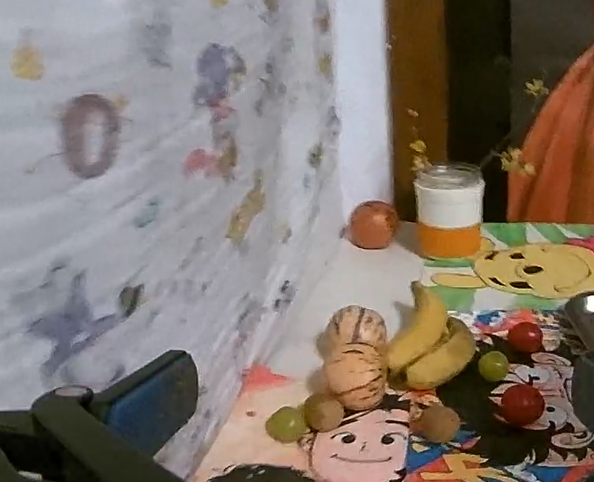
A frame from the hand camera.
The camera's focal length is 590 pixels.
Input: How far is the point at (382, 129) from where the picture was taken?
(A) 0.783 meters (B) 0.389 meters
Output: A
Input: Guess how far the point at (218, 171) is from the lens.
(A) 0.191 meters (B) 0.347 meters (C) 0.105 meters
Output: B
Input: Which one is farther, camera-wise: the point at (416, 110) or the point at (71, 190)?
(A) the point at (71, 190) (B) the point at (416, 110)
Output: B
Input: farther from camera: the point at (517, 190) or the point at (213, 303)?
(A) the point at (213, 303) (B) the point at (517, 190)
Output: B
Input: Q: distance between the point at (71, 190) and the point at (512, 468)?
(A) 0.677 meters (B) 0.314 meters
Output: B
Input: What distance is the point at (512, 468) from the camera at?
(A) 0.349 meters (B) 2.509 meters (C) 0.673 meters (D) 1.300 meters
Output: A
